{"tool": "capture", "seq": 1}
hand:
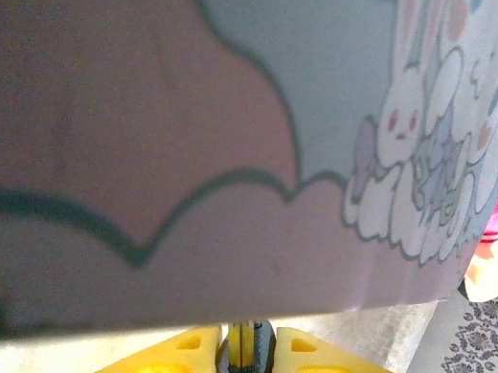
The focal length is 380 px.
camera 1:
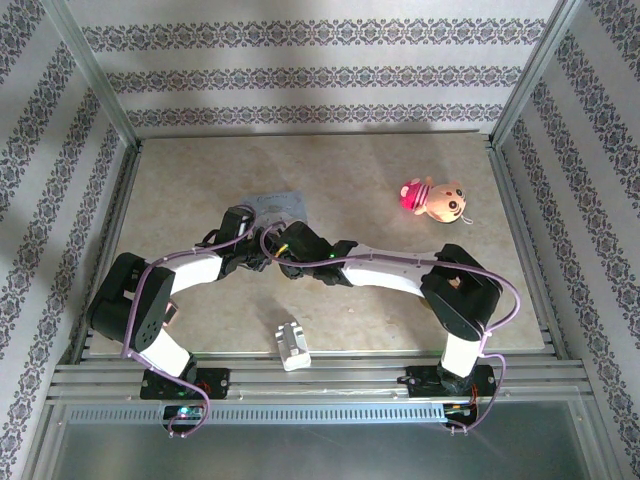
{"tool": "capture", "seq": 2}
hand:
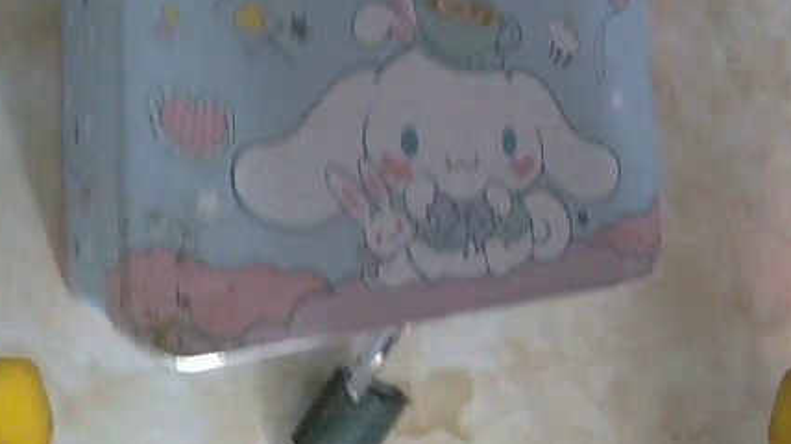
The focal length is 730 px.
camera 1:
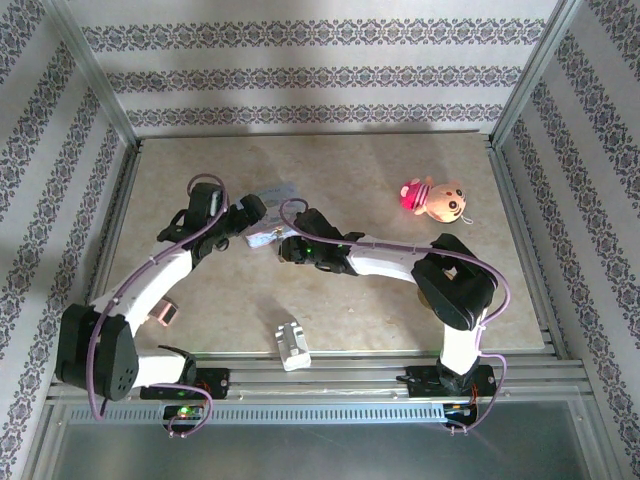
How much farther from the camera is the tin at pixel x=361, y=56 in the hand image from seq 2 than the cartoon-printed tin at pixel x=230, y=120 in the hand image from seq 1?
134 millimeters.
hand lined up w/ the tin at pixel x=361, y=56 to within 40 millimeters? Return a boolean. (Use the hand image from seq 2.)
True
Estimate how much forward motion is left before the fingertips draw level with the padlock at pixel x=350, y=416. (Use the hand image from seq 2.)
99 millimeters.
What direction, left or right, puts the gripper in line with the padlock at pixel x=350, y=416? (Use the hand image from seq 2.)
Left.
